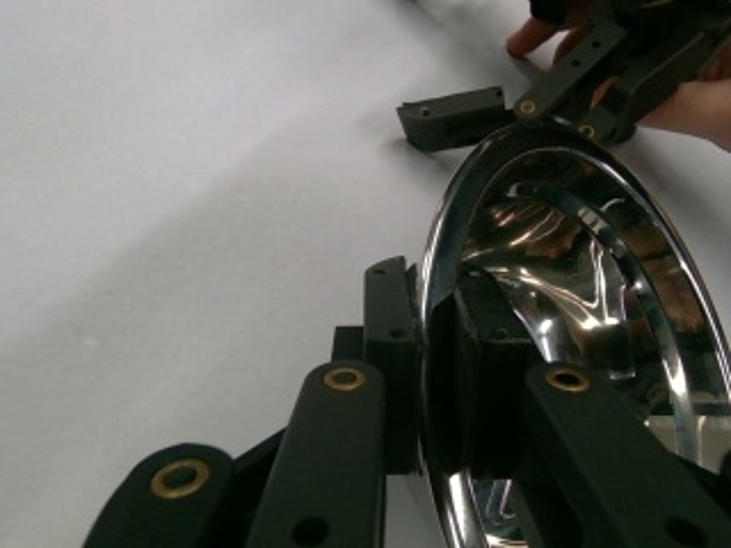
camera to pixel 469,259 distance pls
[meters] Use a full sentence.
In camera coordinates, pixel 469,259 has a depth of 0.167m.

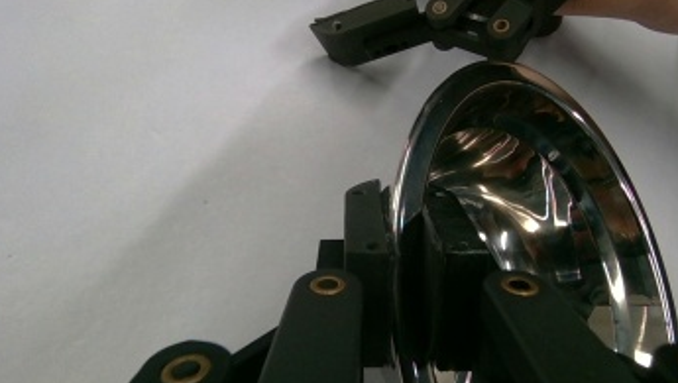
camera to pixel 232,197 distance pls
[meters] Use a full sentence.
In camera coordinates, pixel 232,197 has a depth of 0.142m.

